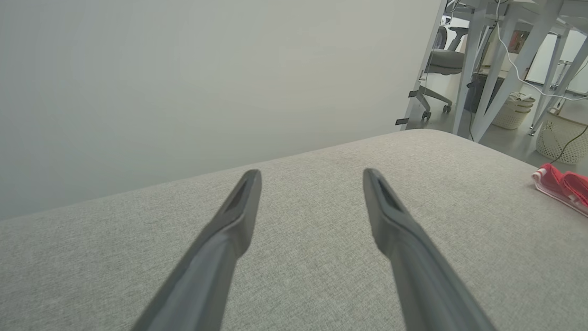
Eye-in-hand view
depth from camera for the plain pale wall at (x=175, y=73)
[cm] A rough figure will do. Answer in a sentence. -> Relative to the camera, the plain pale wall at (x=175, y=73) sits at a depth of 45cm.
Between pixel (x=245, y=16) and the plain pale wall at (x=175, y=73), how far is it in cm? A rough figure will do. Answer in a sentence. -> The distance from the plain pale wall at (x=175, y=73) to pixel (x=245, y=16) is 16cm.
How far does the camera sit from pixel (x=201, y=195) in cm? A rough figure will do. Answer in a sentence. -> Relative to the camera, pixel (x=201, y=195) sits at a depth of 29cm.
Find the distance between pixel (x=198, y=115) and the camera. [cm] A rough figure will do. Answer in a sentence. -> Pixel (x=198, y=115) lies at roughly 51cm from the camera.
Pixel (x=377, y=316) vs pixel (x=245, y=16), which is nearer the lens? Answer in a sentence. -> Between pixel (x=245, y=16) and pixel (x=377, y=316), the nearer to the camera turns out to be pixel (x=377, y=316).
